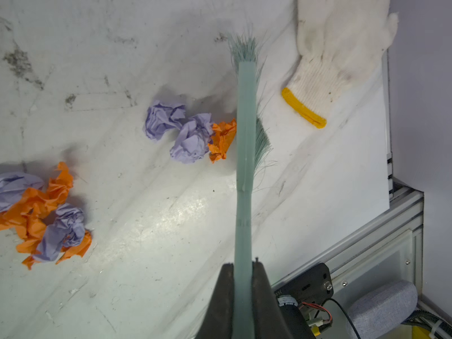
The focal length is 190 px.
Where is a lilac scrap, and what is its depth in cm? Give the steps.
Pixel: (163, 118)
Edges: (161, 137), (166, 104)
Size in the image = √((166 - 161)² + (137 - 104)²) = 33 px
Actual size ≈ 2.8 cm
Depth = focal length × actual size / size in the image = 190 × 2.8 / 33 = 16.1 cm
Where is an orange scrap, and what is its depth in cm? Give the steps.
Pixel: (224, 130)
Edges: (217, 160), (225, 122)
Size in the image = √((225 - 217)² + (160 - 122)²) = 39 px
Actual size ≈ 3.7 cm
Depth = focal length × actual size / size in the image = 190 × 3.7 / 39 = 18.0 cm
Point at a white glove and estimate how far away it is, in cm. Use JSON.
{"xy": [346, 33], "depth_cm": 20.8}
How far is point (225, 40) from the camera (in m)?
0.180
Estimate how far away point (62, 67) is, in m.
0.149
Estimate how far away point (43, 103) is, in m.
0.151
